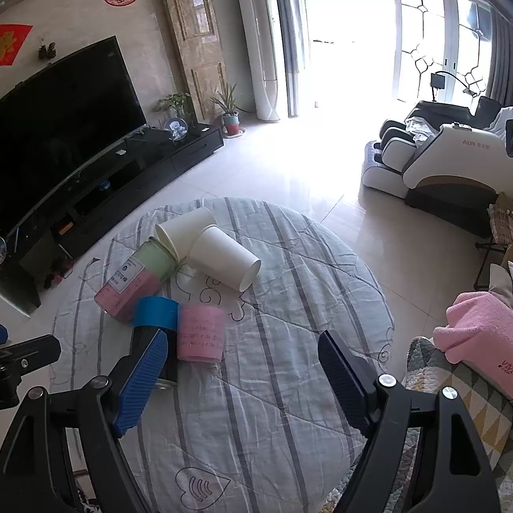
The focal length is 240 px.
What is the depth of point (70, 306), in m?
0.38
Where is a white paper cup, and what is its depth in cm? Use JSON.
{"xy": [216, 255], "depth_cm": 33.0}
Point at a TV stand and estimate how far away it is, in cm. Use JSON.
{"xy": [87, 207], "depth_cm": 142.3}
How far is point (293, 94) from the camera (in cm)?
213.0
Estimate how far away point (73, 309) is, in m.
0.38
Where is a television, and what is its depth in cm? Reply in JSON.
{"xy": [80, 105], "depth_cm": 108.1}
